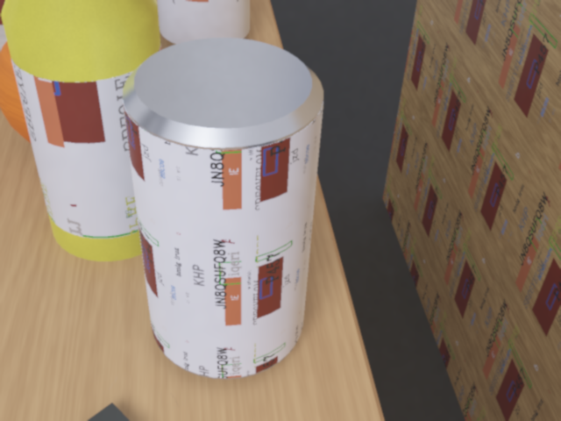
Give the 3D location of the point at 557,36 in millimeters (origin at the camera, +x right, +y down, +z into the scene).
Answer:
(304, -191, 761)

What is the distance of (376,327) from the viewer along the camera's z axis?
1230 millimetres

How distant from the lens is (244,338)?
263 millimetres

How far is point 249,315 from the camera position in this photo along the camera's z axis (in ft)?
0.837

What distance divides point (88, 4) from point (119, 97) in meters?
0.038

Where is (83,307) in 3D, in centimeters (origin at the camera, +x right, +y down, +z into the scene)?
(-8.8, 4.3, 30.9)

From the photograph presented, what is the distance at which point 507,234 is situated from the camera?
91.1 centimetres

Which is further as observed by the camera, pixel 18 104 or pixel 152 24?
pixel 18 104

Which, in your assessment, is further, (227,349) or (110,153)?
(110,153)

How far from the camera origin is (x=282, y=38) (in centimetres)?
205.7

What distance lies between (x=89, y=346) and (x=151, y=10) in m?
0.142

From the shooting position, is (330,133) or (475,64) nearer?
(475,64)

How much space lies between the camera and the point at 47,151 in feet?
0.967

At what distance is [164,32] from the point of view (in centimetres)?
49.1

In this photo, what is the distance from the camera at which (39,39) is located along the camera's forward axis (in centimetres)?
25.8

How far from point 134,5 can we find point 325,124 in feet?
4.809

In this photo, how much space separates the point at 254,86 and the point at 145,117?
37 millimetres
